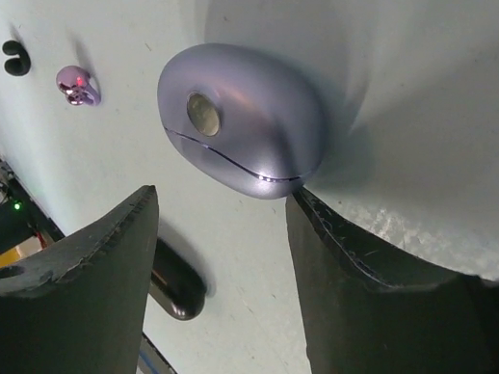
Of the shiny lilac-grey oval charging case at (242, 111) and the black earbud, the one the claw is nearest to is the shiny lilac-grey oval charging case.
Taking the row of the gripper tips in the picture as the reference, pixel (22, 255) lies below it.
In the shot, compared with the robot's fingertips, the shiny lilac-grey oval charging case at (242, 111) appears higher.
